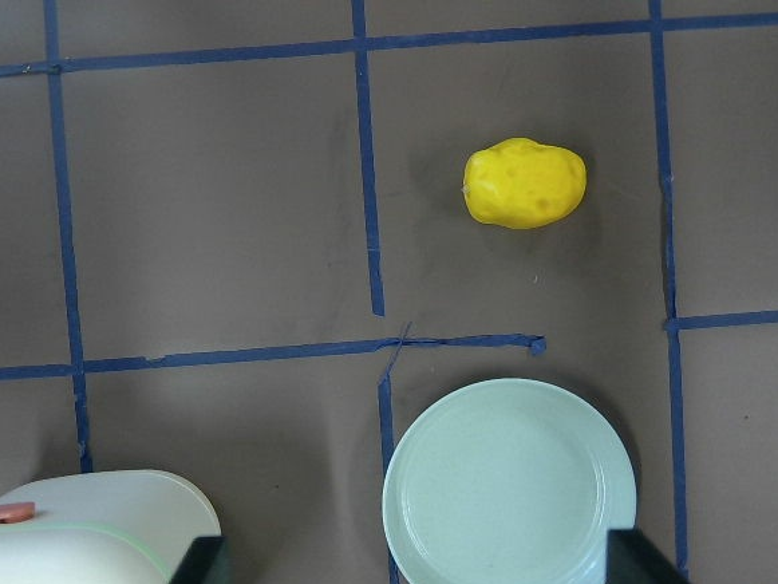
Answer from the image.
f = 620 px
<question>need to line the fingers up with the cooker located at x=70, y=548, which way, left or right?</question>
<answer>left</answer>
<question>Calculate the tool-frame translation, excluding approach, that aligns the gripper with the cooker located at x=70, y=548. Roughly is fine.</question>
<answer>left: 173mm, down: 80mm</answer>
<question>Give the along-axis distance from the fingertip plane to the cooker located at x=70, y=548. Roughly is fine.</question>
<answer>169mm</answer>
